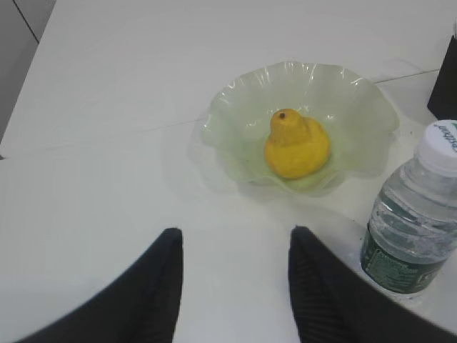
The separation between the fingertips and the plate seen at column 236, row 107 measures 36.0 centimetres.
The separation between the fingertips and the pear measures 26.9 centimetres.
